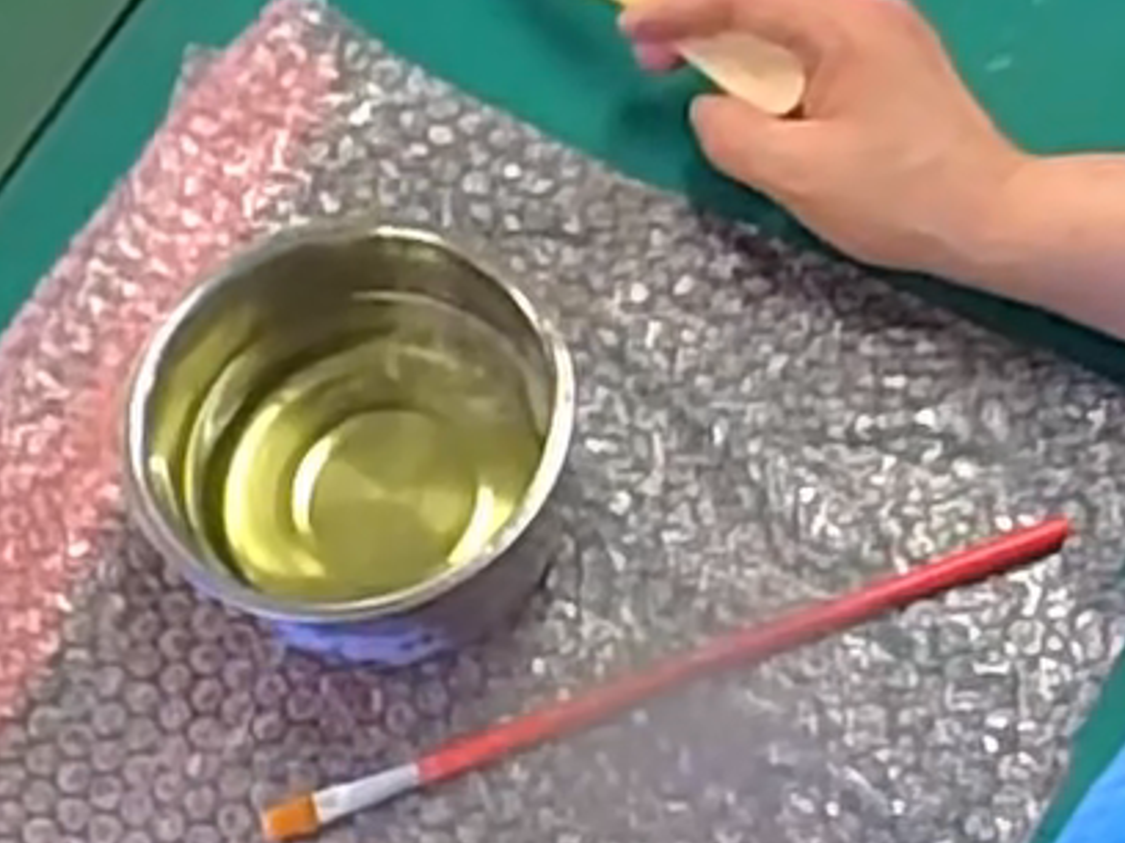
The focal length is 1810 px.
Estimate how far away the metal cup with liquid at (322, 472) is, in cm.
52.9
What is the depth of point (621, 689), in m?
0.536
